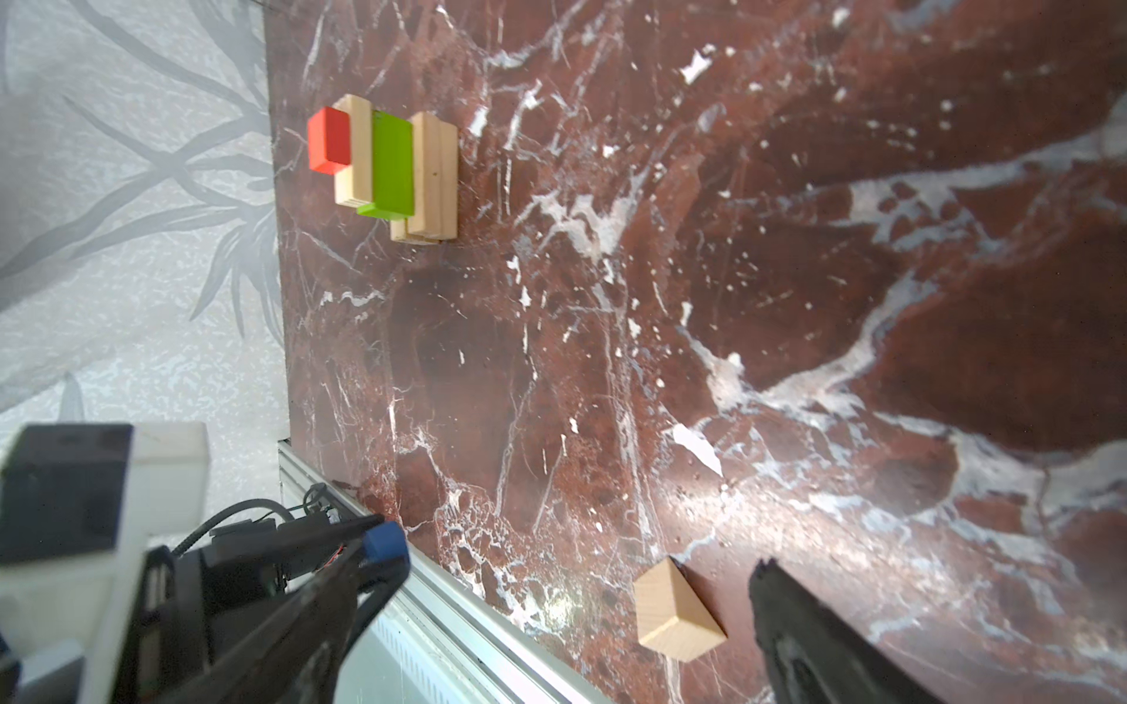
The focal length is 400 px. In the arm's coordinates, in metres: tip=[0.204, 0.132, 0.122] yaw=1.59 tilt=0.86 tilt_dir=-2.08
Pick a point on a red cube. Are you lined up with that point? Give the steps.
Red cube: pixel (329, 139)
Where the gripper would land if lowered vertically: (726, 461)
Offset right in the picture ≈ -0.209 m
Offset up in the picture ≈ 0.163 m
Picture right, in the arm's axes = (cos(yaw), sin(yaw)) = (cos(1.59), sin(1.59)) = (-0.019, 1.000)
Picture up, in the arm's axes = (-sin(yaw), cos(yaw)) = (-1.000, -0.019)
Move = offset right * picture right + offset up * picture up = -0.209 * (-0.019, 1.000) + 0.163 * (-1.000, -0.019) = (-0.159, -0.212) m
Target = tip + move = (0.204, 0.132) + (-0.159, -0.212) = (0.045, -0.080) m
Distance to move = sqrt((-0.159)^2 + (-0.212)^2) = 0.265 m
Lined up (within 0.02 m)? 0.265 >= 0.02, so no
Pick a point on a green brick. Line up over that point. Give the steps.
Green brick: pixel (394, 168)
Where the gripper would land if lowered vertically: (726, 461)
Offset right in the picture ≈ -0.211 m
Offset up in the picture ≈ 0.158 m
Picture right, in the arm's axes = (cos(yaw), sin(yaw)) = (cos(1.59), sin(1.59)) = (-0.019, 1.000)
Picture up, in the arm's axes = (-sin(yaw), cos(yaw)) = (-1.000, -0.019)
Move = offset right * picture right + offset up * picture up = -0.211 * (-0.019, 1.000) + 0.158 * (-1.000, -0.019) = (-0.154, -0.214) m
Target = tip + move = (0.204, 0.132) + (-0.154, -0.214) = (0.050, -0.082) m
Distance to move = sqrt((-0.154)^2 + (-0.214)^2) = 0.264 m
Lined up before moving (within 0.02 m)? 0.264 >= 0.02, so no
